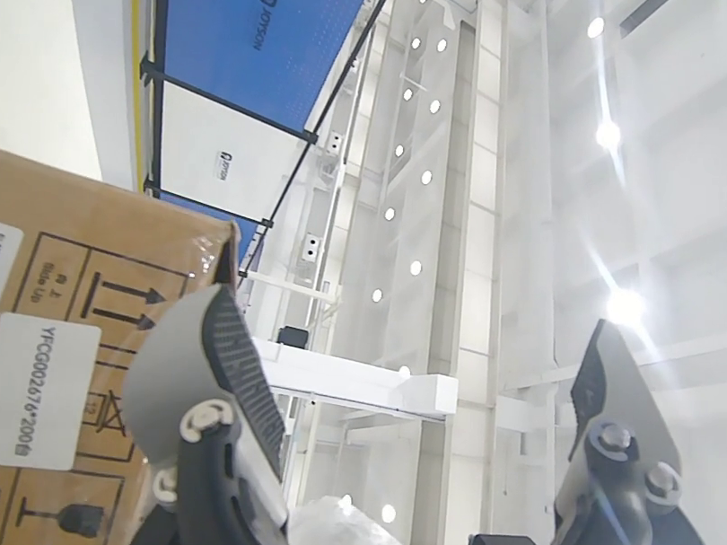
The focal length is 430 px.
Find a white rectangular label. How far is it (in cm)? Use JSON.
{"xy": [41, 364], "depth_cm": 12.3}
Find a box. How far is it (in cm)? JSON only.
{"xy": [77, 256], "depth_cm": 13.4}
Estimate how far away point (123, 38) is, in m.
2.151
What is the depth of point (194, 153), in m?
3.308
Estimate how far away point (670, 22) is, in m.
4.664
